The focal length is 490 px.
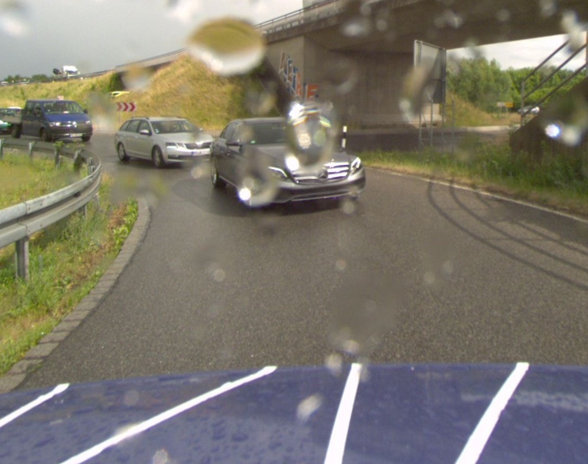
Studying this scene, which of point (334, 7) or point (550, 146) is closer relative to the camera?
point (550, 146)

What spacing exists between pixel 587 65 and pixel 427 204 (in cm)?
446

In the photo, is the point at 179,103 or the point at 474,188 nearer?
the point at 474,188

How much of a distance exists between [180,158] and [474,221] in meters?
9.15

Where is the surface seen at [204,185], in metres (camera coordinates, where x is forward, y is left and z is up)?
(11.77, 2.00, 1.10)

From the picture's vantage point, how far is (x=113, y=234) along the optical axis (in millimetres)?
7781

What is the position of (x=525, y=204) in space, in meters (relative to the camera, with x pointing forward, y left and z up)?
(7.66, -3.77, 0.41)

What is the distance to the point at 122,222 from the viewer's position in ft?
28.2

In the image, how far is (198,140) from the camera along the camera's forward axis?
14.4 meters

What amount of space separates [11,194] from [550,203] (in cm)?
1088

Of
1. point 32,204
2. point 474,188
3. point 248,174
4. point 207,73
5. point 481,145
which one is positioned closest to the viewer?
point 248,174

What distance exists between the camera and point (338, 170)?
24.3 feet

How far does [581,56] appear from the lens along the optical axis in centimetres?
892

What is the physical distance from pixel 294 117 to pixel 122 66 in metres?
56.7

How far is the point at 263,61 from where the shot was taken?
31524 millimetres

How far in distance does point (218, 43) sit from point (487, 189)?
3286 cm

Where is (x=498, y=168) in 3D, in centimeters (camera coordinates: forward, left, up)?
(1003, -441, 130)

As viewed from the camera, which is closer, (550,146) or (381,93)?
(550,146)

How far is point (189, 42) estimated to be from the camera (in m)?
43.6

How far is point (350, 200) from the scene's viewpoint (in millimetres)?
7940

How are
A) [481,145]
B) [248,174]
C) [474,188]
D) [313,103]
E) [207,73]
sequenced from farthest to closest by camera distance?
[207,73] > [313,103] > [481,145] > [474,188] > [248,174]

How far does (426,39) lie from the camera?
24.3 metres

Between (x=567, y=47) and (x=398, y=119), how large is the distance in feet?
80.3
